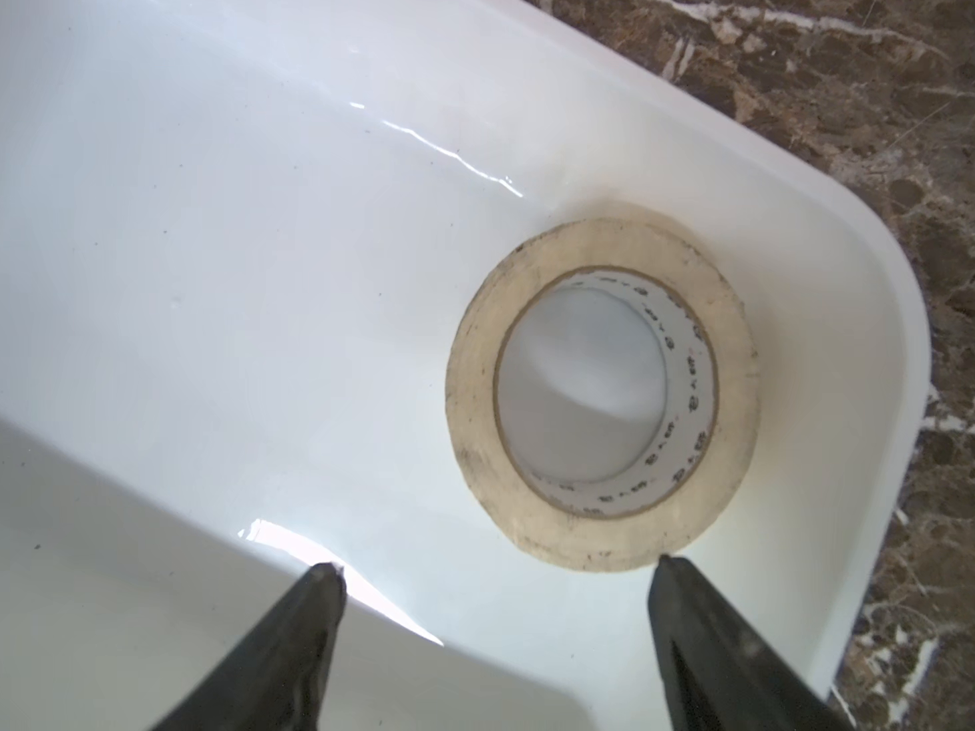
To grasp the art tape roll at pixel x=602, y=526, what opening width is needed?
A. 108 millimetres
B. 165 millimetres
A
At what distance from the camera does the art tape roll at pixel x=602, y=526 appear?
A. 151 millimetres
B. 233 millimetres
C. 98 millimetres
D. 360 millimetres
A
